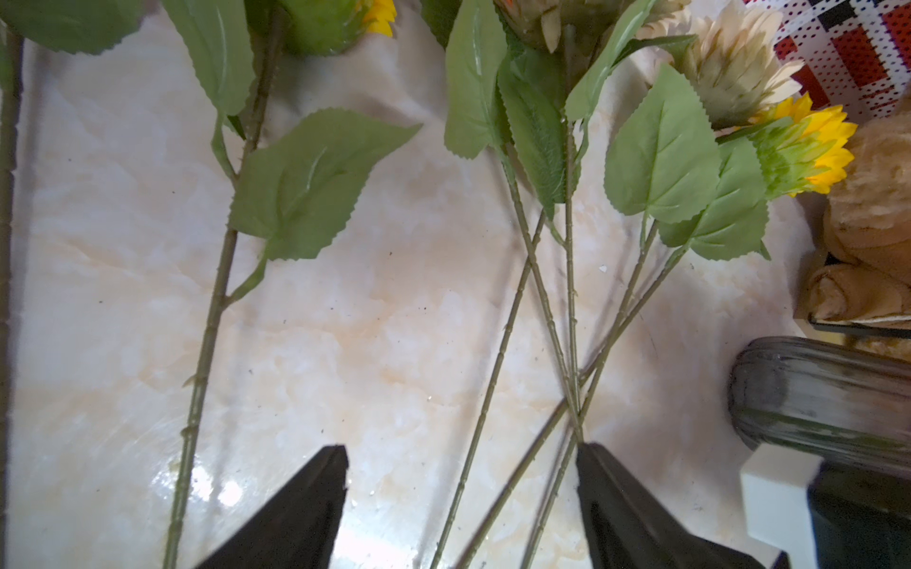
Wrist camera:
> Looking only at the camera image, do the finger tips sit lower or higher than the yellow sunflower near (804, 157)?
Lower.
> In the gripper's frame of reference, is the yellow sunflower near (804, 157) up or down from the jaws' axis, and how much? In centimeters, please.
Up: 5.8 centimeters.
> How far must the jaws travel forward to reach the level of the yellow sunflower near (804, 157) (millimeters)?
188 millimeters.
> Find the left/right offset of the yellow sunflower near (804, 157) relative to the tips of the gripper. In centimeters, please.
Right: 25.6 centimeters.
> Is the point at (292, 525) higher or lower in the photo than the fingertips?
Lower.
